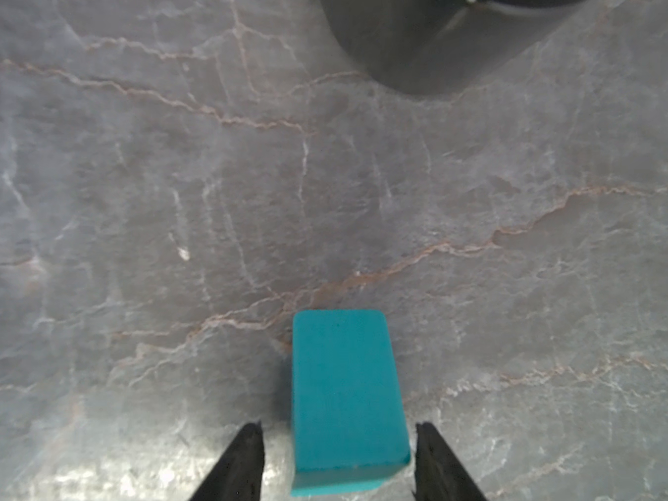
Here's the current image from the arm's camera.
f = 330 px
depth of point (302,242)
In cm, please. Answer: 10.5
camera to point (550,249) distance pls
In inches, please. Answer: 4.7
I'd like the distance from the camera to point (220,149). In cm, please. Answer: 9.9
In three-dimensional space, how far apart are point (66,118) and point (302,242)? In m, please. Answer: 0.072
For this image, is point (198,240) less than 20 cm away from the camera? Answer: yes
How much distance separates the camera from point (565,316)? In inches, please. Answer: 4.8
